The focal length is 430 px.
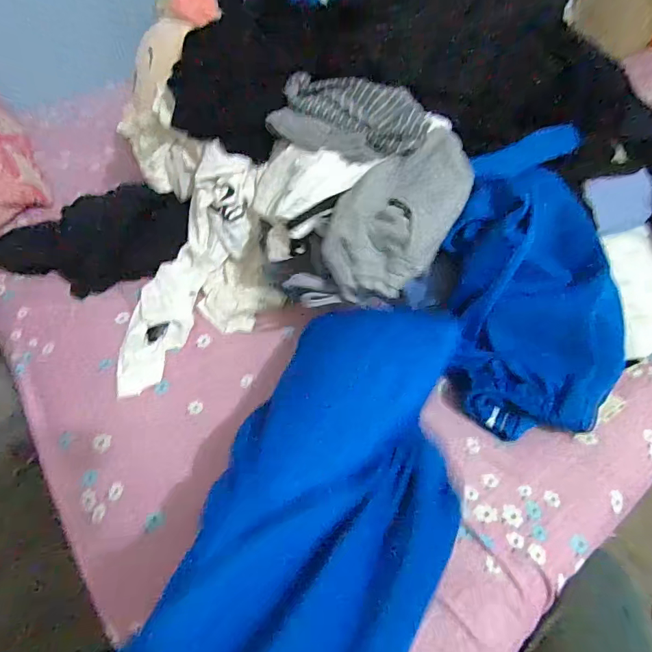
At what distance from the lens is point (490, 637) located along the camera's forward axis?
429 millimetres

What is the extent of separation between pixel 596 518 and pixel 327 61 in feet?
2.803

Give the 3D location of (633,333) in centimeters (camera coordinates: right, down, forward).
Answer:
(48.2, 1.1, 67.9)

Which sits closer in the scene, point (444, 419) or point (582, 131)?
point (444, 419)

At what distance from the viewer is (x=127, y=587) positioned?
18.22 inches

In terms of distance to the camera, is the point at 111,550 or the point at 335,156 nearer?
the point at 111,550

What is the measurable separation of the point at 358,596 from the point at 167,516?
0.897 feet

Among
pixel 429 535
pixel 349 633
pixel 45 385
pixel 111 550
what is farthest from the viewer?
pixel 45 385

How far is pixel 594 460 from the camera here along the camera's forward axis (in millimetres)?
546

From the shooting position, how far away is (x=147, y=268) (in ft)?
2.535

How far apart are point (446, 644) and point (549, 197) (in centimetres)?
54.2

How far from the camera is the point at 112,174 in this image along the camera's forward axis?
991 mm

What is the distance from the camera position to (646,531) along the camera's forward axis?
1.083m

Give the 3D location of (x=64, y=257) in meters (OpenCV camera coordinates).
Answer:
(-0.457, -0.120, 0.757)

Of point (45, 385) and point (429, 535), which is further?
point (45, 385)

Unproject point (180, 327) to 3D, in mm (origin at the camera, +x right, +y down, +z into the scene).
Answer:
(-226, 2, 673)

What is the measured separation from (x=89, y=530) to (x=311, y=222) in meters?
0.449

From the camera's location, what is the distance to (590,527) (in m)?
0.504

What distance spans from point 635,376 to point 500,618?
1.285ft

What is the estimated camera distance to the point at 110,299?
0.722 m

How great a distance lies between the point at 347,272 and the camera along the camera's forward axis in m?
0.507

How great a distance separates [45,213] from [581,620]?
3.442ft

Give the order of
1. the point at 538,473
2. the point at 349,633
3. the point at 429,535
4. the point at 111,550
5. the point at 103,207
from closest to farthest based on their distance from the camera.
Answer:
the point at 349,633 < the point at 429,535 < the point at 111,550 < the point at 538,473 < the point at 103,207
